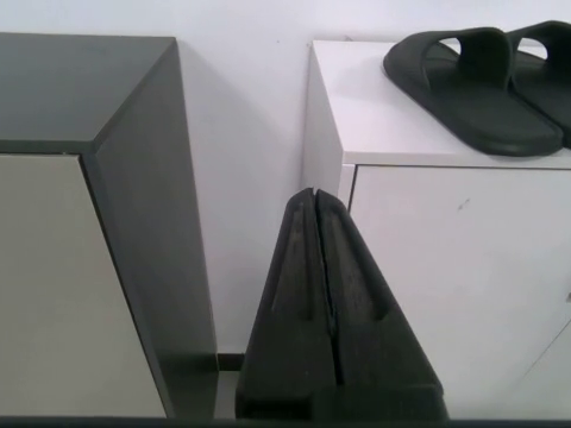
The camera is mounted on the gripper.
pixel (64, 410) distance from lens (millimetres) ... 434
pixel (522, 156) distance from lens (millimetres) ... 254
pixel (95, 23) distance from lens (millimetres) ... 459
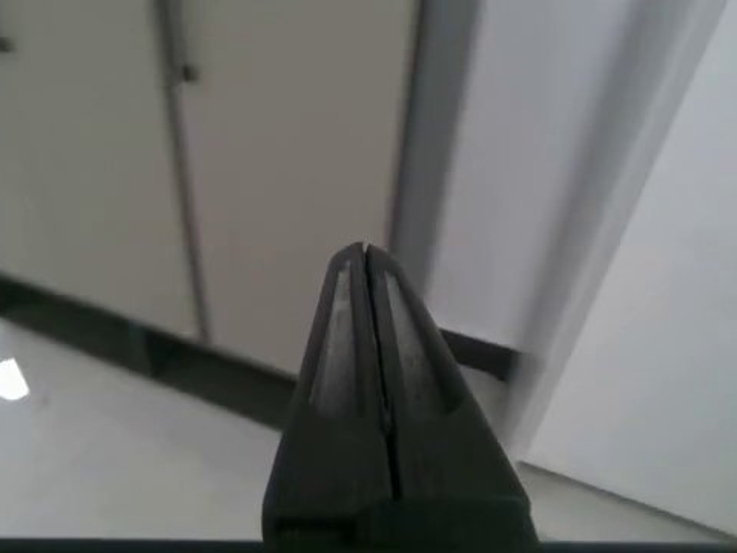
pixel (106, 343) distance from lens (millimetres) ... 813
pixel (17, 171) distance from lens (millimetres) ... 640
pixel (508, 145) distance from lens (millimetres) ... 698
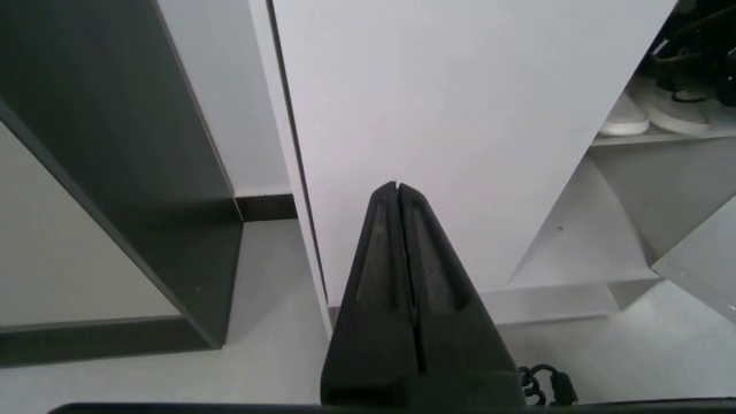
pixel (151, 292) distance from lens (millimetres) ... 445
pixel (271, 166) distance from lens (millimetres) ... 673
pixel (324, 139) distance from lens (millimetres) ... 290
